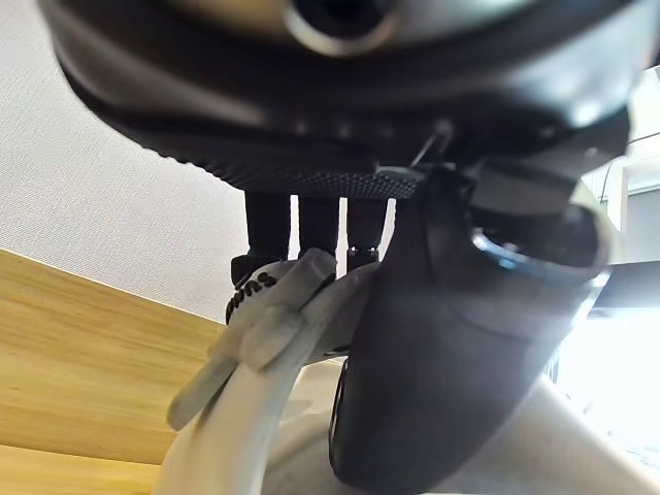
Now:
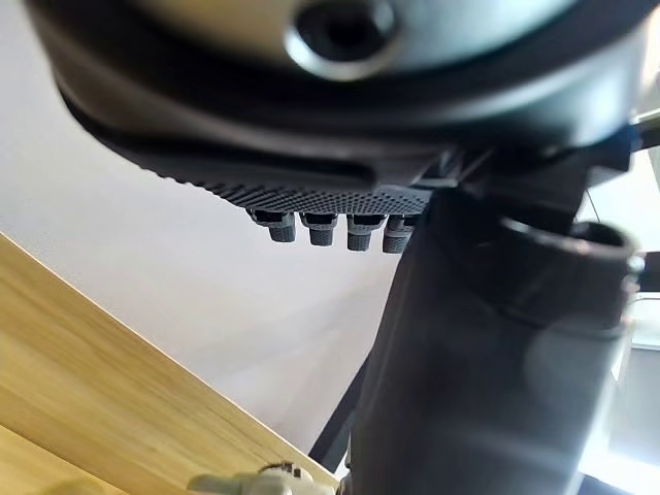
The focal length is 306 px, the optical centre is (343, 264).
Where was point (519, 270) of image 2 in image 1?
moved
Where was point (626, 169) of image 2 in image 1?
moved
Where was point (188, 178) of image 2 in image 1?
on the gripper
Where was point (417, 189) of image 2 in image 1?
on the gripper
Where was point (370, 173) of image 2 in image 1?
on the gripper
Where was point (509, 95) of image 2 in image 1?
moved
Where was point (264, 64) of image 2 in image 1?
on the gripper
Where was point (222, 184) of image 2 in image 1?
on the gripper
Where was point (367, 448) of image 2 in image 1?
on the gripper
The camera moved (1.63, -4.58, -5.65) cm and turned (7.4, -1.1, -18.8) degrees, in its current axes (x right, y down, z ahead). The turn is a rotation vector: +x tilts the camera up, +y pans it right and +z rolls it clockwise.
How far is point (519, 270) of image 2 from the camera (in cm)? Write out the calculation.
In image 1: it moved, so can't triangulate
Estimated depth ≈ 4.8 cm
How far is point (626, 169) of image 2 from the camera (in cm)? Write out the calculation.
In image 1: it moved, so can't triangulate
Estimated depth ≈ 4.8 cm
